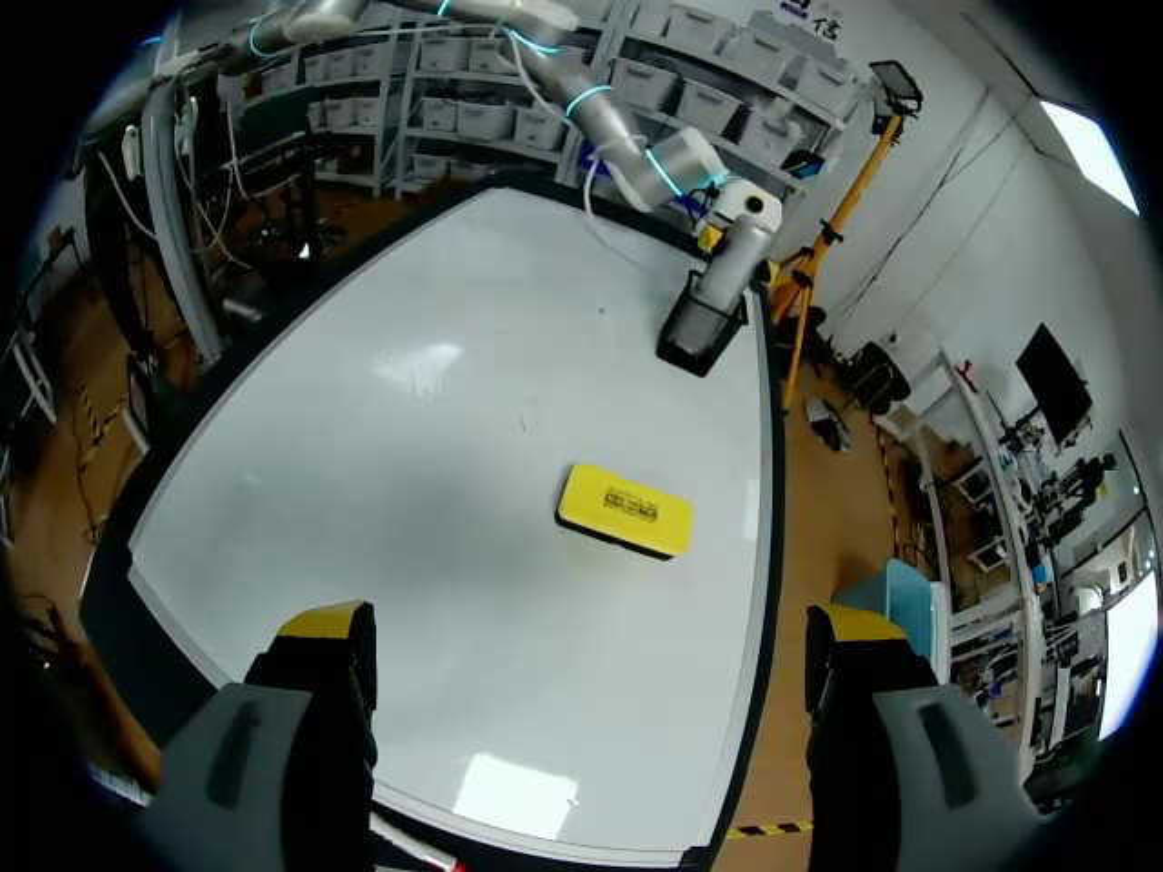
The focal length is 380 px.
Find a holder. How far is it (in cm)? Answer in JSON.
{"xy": [702, 327], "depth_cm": 41.8}
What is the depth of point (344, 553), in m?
0.24
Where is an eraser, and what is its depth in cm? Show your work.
Location: (626, 509)
Edge pixels: (561, 488), (691, 537)
Size in pixels = sqrt((691 - 561)^2 + (537 - 488)^2) = 139 px
True size ≈ 11.3 cm
Distance = focal length * true size / size in pixels = 380 * 11.3 / 139 = 30.9 cm
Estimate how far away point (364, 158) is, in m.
1.81
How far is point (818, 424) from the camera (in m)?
1.81
